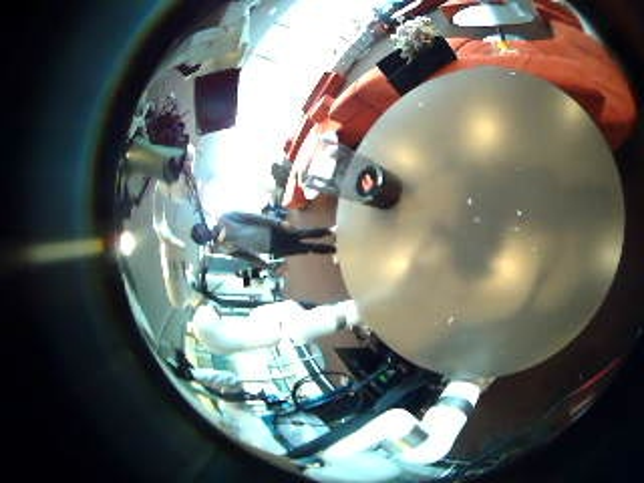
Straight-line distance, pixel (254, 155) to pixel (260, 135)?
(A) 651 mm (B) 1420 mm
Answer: (A) 651 mm
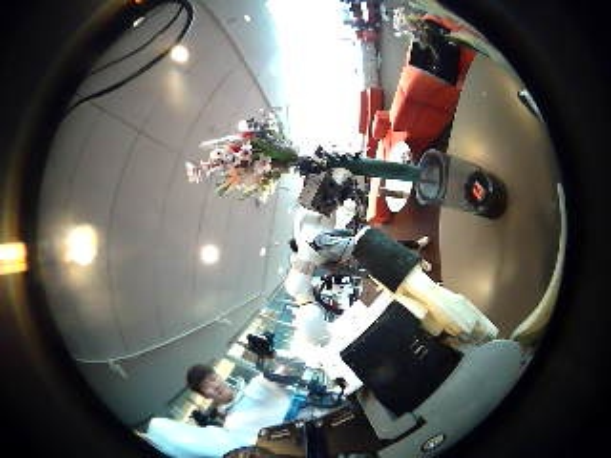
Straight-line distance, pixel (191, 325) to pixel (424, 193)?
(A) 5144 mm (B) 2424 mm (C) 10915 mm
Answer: (B) 2424 mm
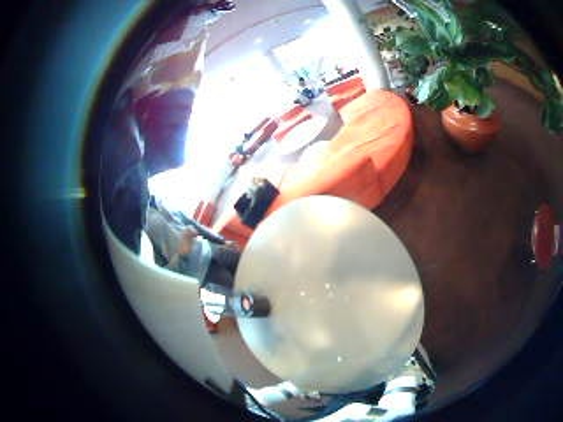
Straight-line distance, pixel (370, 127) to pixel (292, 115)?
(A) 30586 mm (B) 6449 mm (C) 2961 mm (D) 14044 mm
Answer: (C) 2961 mm
